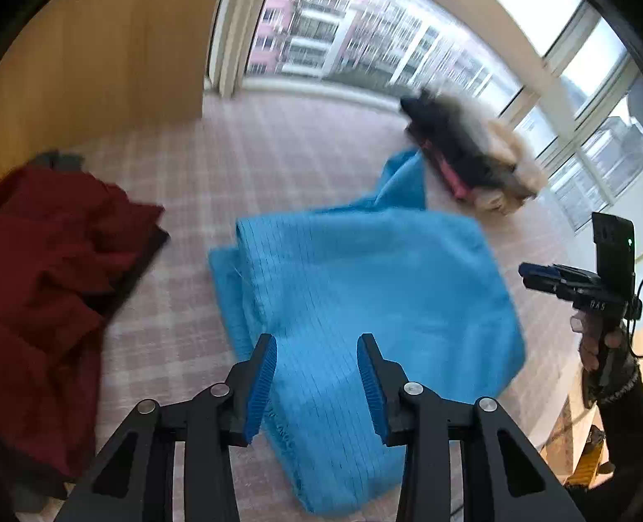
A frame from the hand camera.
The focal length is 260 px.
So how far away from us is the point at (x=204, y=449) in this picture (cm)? About 4.7 cm
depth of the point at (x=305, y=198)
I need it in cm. About 27.3 cm
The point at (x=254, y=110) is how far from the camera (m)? About 0.333 m
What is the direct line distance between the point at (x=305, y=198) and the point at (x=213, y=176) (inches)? About 4.1 in
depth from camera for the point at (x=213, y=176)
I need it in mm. About 248 mm
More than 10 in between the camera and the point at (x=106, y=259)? No
